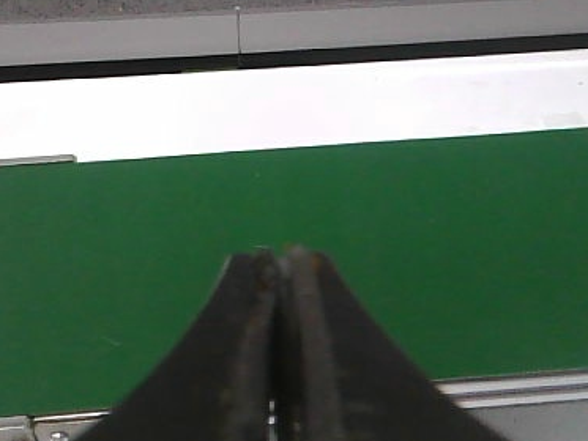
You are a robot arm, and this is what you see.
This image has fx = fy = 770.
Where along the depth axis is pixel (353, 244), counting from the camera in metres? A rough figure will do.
0.38

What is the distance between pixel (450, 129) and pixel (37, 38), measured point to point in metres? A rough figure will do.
0.31

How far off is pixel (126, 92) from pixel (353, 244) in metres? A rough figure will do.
0.27

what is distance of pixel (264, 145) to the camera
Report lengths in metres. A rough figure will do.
0.53

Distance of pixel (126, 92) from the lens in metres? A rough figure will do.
0.57

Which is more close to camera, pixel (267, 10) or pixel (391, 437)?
pixel (391, 437)

